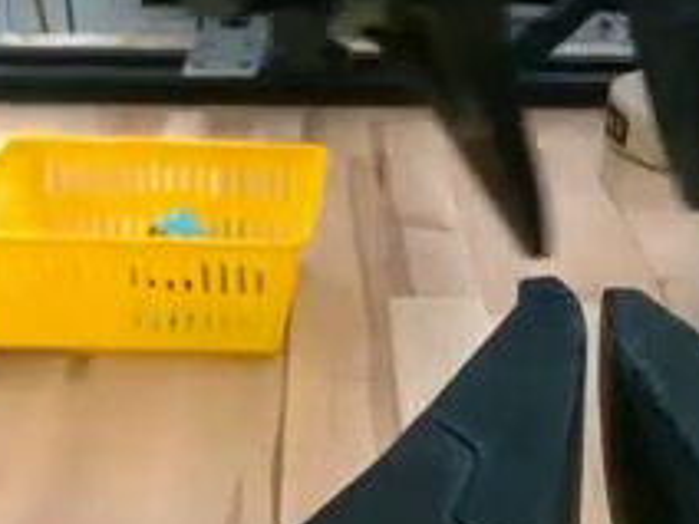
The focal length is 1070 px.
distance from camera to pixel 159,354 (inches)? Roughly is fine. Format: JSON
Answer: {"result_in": 19}
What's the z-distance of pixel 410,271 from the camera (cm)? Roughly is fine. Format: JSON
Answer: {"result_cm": 54}
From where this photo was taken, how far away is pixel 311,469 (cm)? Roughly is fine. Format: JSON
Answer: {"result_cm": 41}
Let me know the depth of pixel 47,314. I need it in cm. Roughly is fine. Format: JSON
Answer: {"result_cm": 47}
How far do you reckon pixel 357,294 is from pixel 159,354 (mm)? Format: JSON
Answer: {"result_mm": 99}
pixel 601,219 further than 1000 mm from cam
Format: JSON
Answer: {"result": false}
